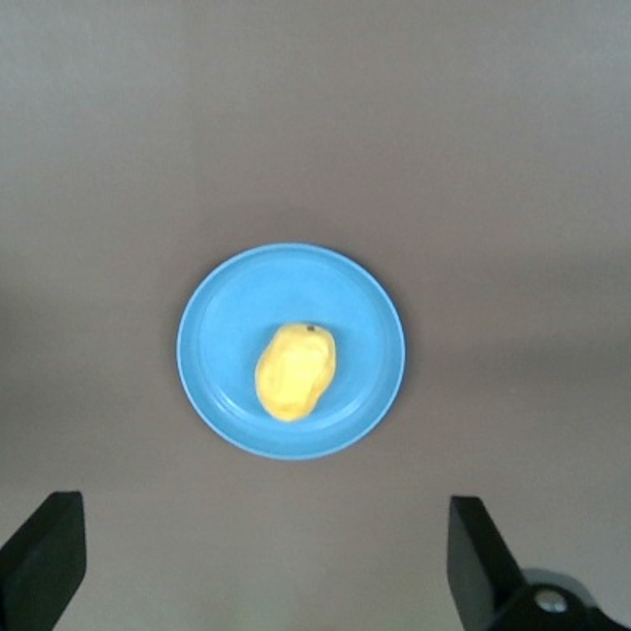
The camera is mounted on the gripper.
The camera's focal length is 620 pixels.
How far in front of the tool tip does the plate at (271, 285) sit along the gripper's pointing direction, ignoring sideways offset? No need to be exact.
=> Approx. 38cm
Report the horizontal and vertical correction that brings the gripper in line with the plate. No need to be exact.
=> 2cm left; 1cm up
